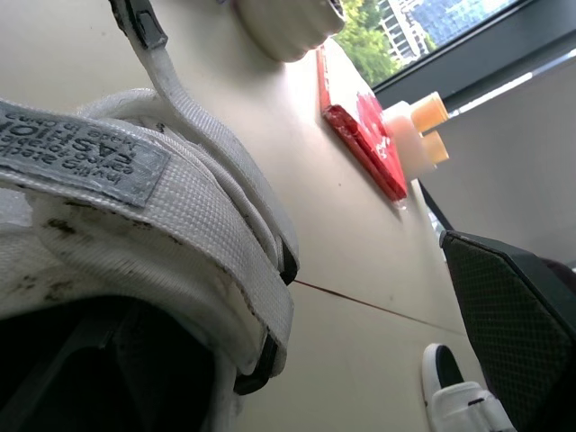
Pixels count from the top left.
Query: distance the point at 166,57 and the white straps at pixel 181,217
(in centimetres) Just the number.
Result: 5.3
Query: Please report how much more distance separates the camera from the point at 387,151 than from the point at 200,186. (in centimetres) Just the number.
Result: 47.0
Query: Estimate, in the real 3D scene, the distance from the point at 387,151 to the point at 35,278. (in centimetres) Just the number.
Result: 52.5
